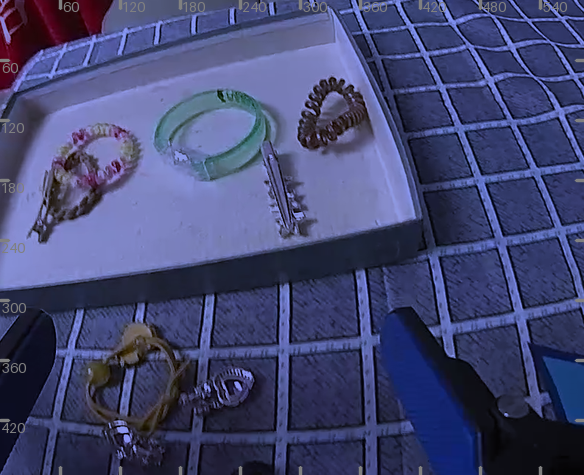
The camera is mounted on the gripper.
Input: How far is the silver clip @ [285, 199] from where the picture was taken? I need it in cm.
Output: 24.9 centimetres
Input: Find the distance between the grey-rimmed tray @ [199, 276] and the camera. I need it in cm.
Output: 21.4 centimetres
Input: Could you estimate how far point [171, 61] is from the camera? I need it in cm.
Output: 33.7 centimetres
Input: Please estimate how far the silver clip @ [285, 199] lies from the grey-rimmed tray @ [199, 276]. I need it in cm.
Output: 6.7 centimetres
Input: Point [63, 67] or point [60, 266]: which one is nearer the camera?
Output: Point [60, 266]
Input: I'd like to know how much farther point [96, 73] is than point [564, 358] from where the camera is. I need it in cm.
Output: 14.9 centimetres
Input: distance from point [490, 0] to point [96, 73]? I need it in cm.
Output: 36.5 centimetres
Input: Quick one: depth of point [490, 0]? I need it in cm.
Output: 35.5 centimetres
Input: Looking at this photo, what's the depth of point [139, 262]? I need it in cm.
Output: 24.8 centimetres
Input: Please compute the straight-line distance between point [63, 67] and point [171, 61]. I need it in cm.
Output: 15.4 centimetres
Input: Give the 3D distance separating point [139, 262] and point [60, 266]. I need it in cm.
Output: 5.7 centimetres
